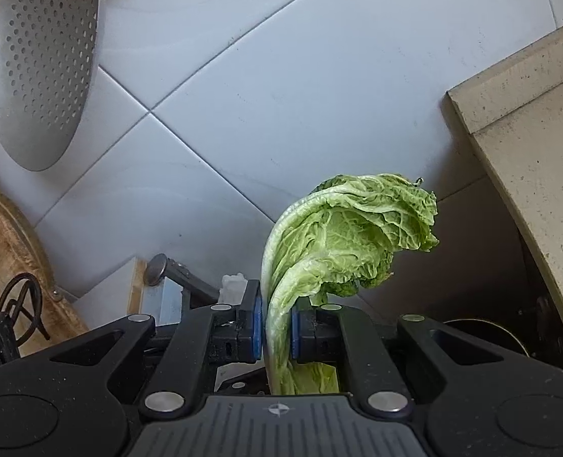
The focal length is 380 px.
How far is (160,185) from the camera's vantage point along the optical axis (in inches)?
13.40

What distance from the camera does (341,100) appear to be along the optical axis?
28.2 centimetres

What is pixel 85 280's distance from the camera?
454 mm

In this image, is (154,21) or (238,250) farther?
(238,250)

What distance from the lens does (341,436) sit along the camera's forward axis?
5.0cm

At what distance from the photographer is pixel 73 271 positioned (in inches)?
17.28

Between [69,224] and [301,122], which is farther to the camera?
[69,224]

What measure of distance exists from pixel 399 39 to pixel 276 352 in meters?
0.23

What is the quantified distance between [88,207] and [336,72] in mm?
277

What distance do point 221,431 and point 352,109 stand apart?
0.28 metres

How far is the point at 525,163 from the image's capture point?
236 millimetres

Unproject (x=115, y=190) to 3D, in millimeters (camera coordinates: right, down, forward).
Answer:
(-161, -35, 342)

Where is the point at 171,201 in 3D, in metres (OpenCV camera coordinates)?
(-0.108, -0.025, 0.357)

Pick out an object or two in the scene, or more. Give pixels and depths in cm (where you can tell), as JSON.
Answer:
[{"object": "foam sleeve", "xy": [232, 284]}, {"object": "perforated metal skimmer", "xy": [41, 28], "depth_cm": 19.0}]

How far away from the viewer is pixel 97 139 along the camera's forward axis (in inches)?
11.70

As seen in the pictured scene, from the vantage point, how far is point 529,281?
44.6 cm

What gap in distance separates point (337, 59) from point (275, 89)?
5.3 centimetres

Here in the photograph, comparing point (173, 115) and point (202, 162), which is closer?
point (173, 115)
